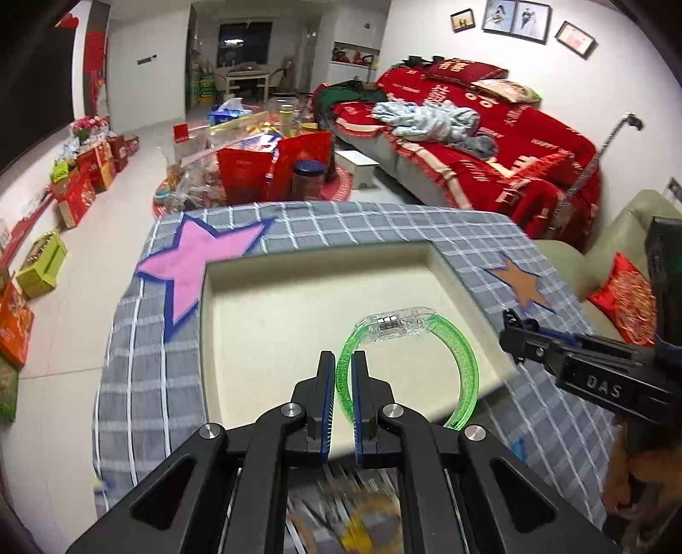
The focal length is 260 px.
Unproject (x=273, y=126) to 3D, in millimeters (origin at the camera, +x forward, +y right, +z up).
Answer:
(865, -279, 652)

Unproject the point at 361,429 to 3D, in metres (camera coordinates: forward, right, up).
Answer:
(0.072, 0.005, -0.042)

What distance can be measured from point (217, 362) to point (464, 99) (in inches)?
87.67

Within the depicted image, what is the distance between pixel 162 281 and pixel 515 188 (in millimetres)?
1108

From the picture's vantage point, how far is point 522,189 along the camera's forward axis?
788mm

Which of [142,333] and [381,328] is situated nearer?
[381,328]

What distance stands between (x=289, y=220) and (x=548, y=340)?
370 mm

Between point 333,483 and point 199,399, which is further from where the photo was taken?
point 199,399

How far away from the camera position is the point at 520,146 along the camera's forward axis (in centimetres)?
118.2

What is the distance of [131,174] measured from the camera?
164.0 cm

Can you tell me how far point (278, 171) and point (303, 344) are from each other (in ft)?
1.811

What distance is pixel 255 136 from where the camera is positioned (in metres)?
0.785

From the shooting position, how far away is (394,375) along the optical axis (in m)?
0.240

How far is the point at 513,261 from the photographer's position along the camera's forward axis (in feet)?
1.391

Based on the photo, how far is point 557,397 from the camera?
239 millimetres

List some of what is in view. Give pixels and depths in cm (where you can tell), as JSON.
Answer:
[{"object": "shallow beige tray", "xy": [272, 307], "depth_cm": 27.4}, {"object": "pink star", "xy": [192, 264], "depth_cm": 30.0}, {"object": "translucent green bracelet", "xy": [463, 356]}]

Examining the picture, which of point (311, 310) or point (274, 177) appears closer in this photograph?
point (311, 310)

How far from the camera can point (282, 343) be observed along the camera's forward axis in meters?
0.247
